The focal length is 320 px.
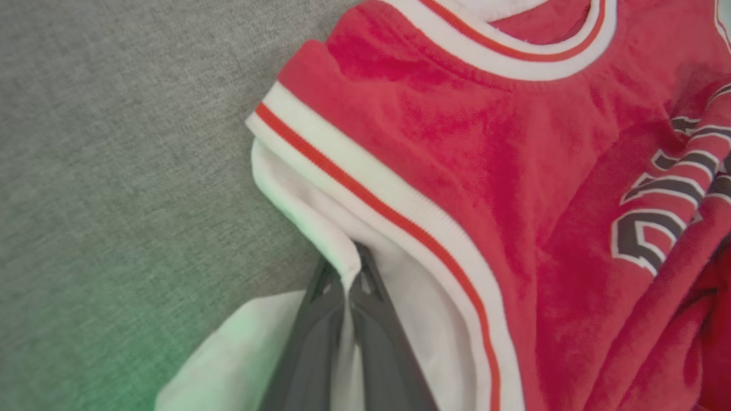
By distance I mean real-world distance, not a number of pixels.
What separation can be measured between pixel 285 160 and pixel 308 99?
0.019m

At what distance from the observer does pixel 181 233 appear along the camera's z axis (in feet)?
0.289

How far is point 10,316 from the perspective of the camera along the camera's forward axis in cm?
6.9

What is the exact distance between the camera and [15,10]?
8.4 centimetres

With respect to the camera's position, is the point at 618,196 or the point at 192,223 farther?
the point at 618,196

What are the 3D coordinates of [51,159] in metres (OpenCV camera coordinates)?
(-0.085, -0.013, 0.080)

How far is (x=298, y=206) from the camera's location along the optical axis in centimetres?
9.3

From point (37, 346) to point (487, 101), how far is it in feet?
0.522

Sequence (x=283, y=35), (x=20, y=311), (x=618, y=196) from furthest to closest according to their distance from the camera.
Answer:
1. (x=618, y=196)
2. (x=283, y=35)
3. (x=20, y=311)

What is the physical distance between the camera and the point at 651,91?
0.547 ft

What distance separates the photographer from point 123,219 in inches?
3.28

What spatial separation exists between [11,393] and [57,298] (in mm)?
24

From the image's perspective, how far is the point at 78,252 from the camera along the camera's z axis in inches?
3.06

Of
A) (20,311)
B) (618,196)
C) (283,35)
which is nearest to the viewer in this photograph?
(20,311)

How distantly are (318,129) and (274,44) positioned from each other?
0.042 meters

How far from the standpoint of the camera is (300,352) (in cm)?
6.3

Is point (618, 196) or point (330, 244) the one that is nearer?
point (330, 244)

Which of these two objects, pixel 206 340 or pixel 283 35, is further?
pixel 283 35

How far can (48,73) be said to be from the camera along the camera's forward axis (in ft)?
0.275

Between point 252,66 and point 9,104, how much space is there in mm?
68

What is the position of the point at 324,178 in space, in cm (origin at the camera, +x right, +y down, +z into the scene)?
(-1.2, -0.8, 9.4)

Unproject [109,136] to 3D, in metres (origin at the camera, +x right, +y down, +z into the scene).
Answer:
(-0.073, -0.020, 0.086)
